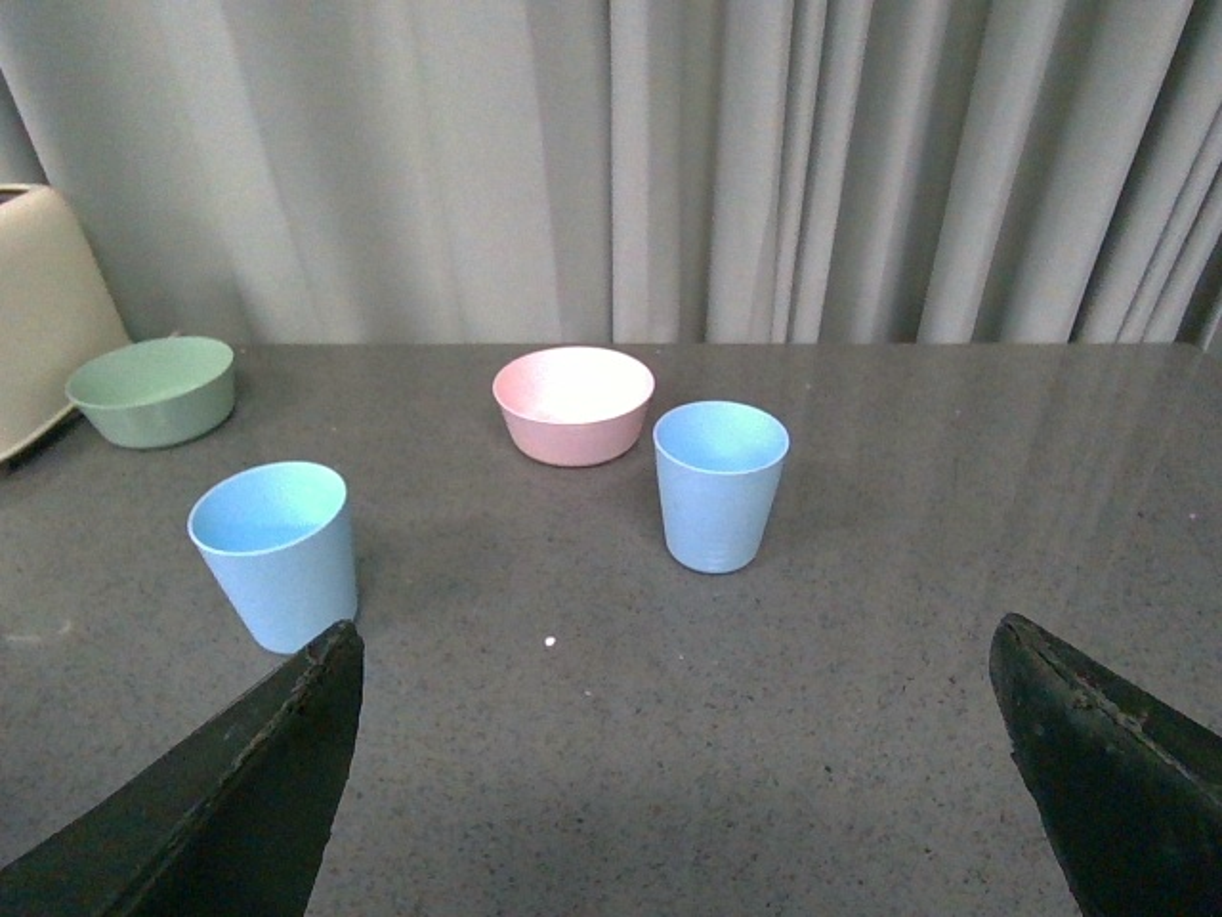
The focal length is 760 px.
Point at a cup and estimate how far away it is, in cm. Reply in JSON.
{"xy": [722, 449], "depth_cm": 47.8}
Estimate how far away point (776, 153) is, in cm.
61.7
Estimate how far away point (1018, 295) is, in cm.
72.1
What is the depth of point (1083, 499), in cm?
52.4
